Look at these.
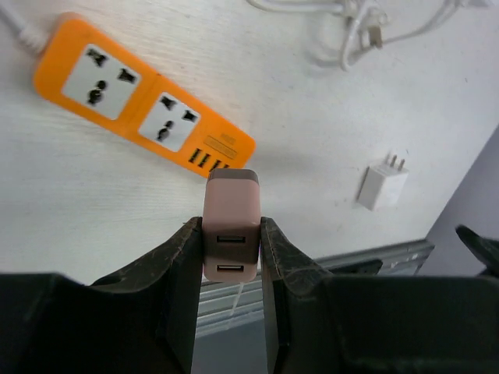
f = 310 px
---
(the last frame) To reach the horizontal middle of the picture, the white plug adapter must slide left.
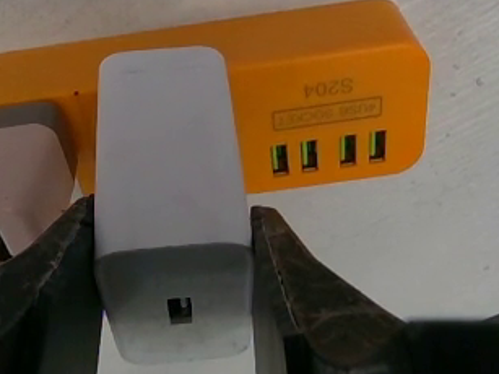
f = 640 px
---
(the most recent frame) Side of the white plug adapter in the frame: left.
